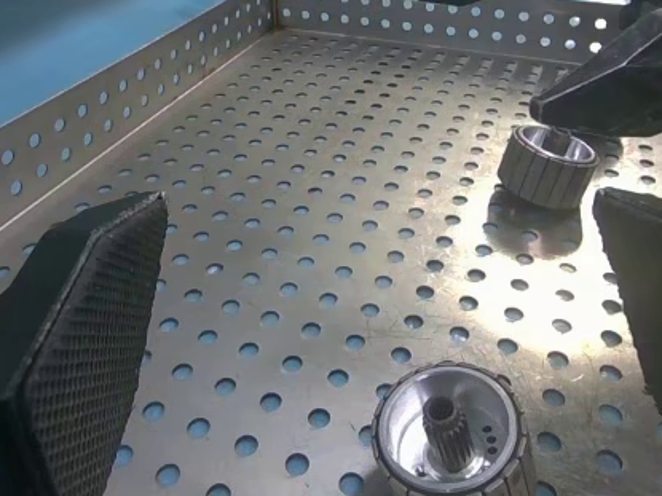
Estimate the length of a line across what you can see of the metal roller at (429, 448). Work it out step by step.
Physical size ≈ 3.6 cm
Endpoints: (372, 448), (530, 448)
Size in pixels = 530 − 372 = 158 px
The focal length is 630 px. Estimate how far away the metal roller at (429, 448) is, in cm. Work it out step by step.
Depth = focal length × physical size ÷ size in pixels = 630 × 3.6 ÷ 158 = 14.4 cm
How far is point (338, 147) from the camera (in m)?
0.305
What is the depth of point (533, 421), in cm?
17.0
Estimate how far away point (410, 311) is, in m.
0.207
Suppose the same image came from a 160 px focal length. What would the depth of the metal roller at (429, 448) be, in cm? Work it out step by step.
Depth = focal length × physical size ÷ size in pixels = 160 × 3.6 ÷ 158 = 3.6 cm
